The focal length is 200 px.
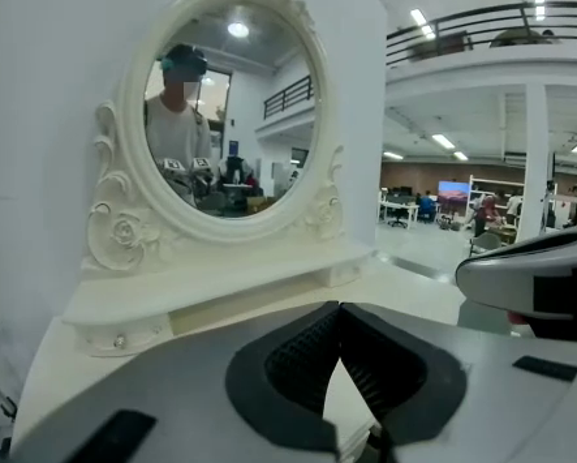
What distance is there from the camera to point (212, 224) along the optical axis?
1.455 ft

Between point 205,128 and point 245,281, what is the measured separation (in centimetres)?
34.1

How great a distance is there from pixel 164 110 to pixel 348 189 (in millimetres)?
607

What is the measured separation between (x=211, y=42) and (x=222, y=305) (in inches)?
24.16

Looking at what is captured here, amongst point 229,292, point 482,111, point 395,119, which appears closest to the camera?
point 229,292

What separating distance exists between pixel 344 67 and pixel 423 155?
526.7 centimetres

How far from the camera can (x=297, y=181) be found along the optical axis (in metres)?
0.563

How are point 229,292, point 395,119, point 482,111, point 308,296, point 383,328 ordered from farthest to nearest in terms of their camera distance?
point 395,119 > point 482,111 > point 308,296 > point 229,292 > point 383,328

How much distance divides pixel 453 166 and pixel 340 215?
18.646 ft

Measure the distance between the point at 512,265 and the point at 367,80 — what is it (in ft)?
2.919

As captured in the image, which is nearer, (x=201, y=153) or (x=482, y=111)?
(x=201, y=153)

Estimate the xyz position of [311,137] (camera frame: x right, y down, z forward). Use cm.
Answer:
(6.3, -28.7, 55.9)

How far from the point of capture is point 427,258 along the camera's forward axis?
2730mm

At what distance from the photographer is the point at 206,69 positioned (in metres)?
0.363

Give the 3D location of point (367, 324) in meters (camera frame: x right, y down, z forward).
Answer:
(0.034, 0.043, 0.081)

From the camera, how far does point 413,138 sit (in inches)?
145.64

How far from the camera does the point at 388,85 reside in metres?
2.187

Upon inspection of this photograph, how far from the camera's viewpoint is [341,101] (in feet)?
1.869

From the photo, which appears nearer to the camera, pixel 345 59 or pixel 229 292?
pixel 229 292

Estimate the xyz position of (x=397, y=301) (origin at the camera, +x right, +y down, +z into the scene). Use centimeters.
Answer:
(27.4, 19.2, 45.2)

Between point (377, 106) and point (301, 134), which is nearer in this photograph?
point (301, 134)

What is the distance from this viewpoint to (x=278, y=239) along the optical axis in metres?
0.547

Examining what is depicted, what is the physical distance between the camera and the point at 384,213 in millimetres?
5200
